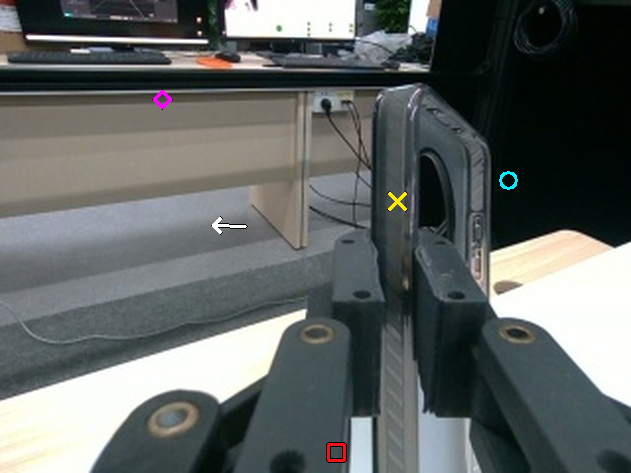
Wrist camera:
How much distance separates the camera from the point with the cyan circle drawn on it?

About 1.40 m from the camera.

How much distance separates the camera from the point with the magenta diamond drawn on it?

Maybe 1.37 m.

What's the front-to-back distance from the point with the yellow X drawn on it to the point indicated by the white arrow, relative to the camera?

1.96 m, approximately.

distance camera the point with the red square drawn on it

About 0.05 m.

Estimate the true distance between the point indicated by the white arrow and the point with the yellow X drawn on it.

That's roughly 2.02 m.

